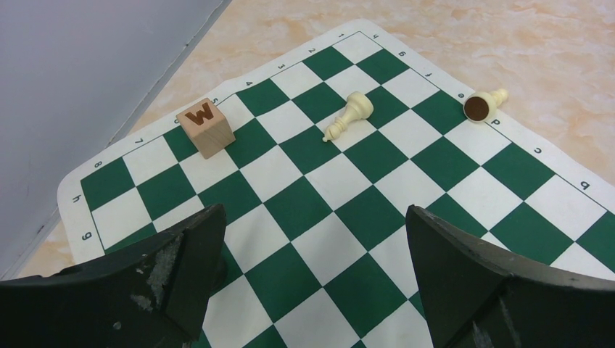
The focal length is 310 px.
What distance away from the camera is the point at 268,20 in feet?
1.152

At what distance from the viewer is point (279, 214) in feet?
0.739

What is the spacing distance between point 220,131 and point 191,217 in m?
0.133

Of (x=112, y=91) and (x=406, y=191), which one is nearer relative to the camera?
(x=406, y=191)

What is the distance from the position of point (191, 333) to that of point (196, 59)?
11.30 inches

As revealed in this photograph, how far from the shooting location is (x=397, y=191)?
0.228 meters

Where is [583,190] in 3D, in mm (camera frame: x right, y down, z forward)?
(192, 12, 220)

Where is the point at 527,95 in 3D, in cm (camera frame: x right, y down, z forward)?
(18.7, -6.8, 26.9)

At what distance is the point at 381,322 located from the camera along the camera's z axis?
0.605 ft

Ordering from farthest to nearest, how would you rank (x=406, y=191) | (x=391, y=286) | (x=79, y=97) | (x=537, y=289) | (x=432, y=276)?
(x=79, y=97), (x=406, y=191), (x=391, y=286), (x=432, y=276), (x=537, y=289)

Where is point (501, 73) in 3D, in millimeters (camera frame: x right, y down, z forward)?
(174, -92, 285)

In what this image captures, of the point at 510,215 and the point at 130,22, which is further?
the point at 130,22

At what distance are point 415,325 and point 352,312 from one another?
3.7cm

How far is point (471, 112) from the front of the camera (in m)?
0.254

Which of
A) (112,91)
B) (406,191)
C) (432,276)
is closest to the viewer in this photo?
(432,276)

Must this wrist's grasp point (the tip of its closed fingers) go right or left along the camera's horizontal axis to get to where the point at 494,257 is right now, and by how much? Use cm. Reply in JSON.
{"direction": "right", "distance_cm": 5.1}

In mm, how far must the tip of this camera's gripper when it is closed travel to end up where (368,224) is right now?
79

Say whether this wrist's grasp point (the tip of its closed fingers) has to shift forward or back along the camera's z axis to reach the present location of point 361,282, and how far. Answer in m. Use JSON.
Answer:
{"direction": "forward", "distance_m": 0.048}

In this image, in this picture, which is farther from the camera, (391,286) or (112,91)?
(112,91)

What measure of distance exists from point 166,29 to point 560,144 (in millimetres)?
399

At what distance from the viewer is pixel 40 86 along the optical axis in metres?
0.250

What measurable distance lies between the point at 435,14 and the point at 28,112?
0.390 metres

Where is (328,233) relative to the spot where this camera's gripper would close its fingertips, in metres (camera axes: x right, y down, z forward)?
(0.011, 0.021, 0.066)

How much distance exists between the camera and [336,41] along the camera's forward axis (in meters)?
0.322

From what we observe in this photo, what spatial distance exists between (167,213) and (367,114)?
0.569 feet

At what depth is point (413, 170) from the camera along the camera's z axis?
23.6cm

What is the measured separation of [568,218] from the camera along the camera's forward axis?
8.25 inches
